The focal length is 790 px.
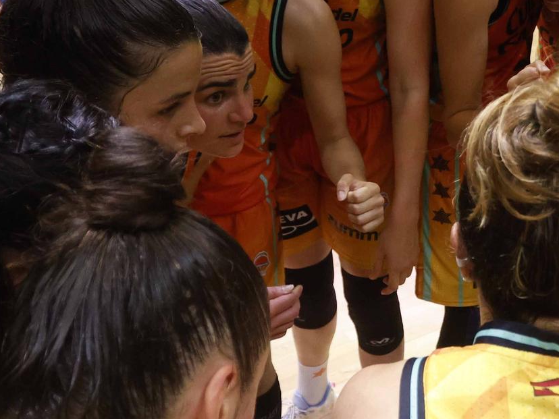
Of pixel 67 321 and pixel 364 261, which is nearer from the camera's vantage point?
pixel 67 321

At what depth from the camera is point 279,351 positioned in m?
2.83

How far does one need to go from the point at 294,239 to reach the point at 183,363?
1.43m

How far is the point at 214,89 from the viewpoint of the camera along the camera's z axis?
5.67 feet

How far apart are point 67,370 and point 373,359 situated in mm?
1731

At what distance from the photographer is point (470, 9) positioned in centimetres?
193

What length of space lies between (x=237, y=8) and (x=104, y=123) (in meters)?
0.79

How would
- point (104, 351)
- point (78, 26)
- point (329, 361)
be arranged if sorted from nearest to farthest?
point (104, 351) → point (78, 26) → point (329, 361)

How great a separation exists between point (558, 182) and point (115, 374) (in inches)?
25.1

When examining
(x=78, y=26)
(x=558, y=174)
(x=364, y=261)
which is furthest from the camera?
(x=364, y=261)

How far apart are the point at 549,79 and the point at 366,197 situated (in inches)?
28.0

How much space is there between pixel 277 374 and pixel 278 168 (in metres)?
0.73

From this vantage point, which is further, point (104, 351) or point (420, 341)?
point (420, 341)

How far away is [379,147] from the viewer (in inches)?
89.8

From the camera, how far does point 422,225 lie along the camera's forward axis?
2.35 metres

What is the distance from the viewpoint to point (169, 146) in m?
1.56

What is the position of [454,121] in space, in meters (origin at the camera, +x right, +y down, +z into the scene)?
(0.47, -0.23, 2.07)

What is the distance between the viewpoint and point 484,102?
2.22 meters

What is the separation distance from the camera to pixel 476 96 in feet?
6.72

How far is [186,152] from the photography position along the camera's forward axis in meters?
1.48

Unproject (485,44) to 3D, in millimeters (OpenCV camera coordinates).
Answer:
(534, -427, 1987)

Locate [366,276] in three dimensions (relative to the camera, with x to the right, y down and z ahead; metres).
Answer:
(0.26, 0.19, 2.31)

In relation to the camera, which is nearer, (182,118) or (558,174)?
(558,174)
